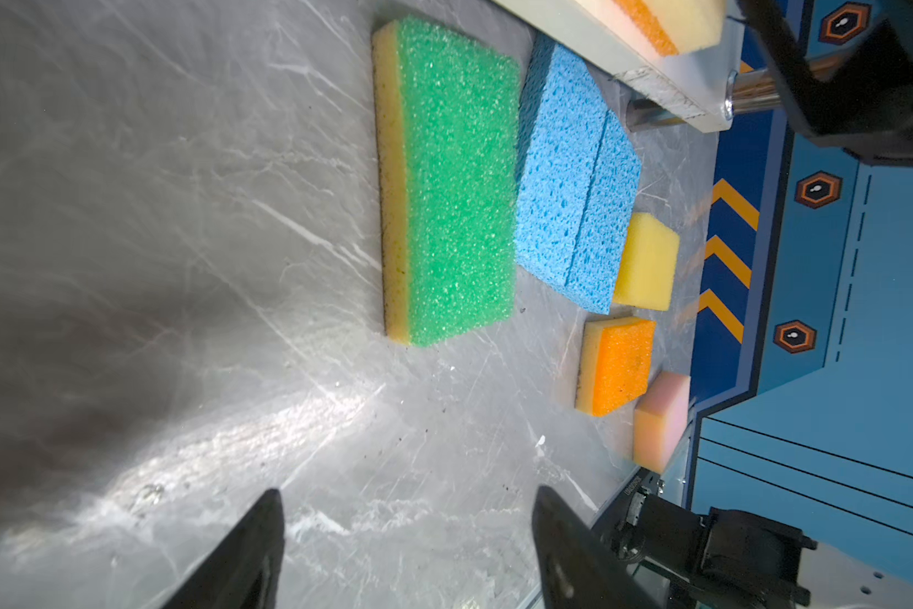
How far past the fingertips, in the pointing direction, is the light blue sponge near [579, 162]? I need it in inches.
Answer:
7.3
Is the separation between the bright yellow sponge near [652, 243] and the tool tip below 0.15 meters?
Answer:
No
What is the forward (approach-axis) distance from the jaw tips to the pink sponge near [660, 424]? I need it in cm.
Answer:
24.4
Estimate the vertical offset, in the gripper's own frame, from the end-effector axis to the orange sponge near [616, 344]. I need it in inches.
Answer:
down 3.1
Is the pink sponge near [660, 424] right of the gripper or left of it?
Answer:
right
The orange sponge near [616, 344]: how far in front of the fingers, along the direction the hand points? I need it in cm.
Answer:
19.1
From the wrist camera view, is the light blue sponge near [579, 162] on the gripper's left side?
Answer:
No
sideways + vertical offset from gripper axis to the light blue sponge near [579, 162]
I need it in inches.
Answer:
right 4.4, up 2.1
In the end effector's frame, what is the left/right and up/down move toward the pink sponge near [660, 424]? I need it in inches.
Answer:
right 11.1, down 8.4
